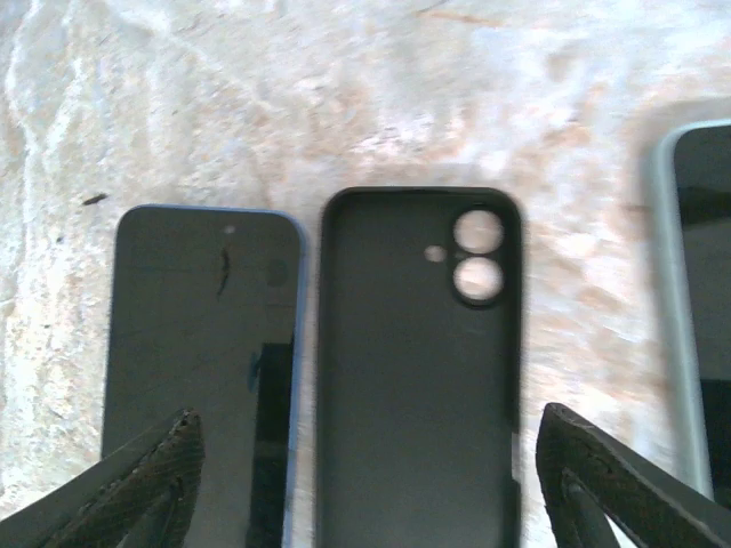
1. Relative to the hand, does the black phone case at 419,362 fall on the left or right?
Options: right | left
right
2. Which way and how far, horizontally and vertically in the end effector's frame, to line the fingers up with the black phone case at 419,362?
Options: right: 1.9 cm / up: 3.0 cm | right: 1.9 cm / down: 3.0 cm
right: 1.9 cm / down: 3.0 cm
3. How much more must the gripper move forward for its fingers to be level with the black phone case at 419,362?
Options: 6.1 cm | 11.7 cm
6.1 cm
